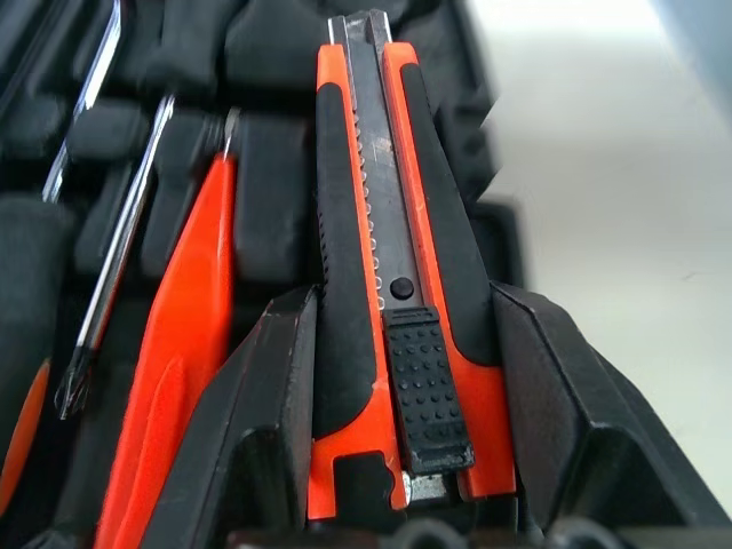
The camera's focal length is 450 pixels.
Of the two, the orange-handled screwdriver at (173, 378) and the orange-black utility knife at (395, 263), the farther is the orange-black utility knife.
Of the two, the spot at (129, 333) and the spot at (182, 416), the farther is the spot at (129, 333).
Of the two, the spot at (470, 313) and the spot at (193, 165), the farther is the spot at (193, 165).
